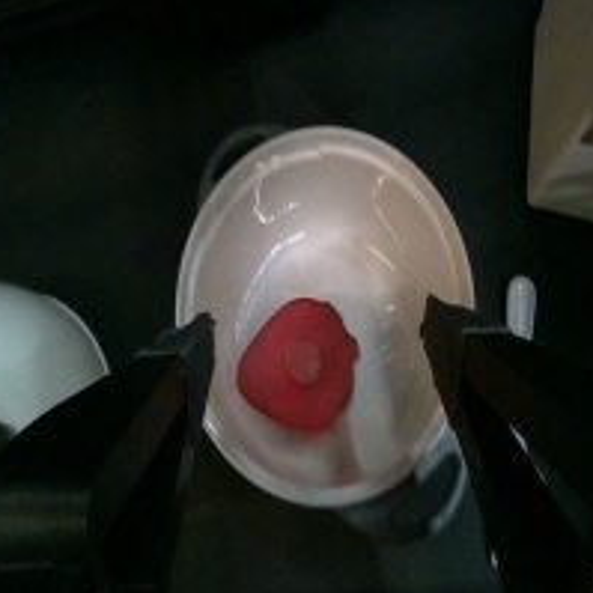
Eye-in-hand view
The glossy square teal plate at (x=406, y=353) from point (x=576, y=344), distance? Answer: No glossy square teal plate in this image
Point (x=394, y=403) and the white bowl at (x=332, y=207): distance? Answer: About 7.5 cm
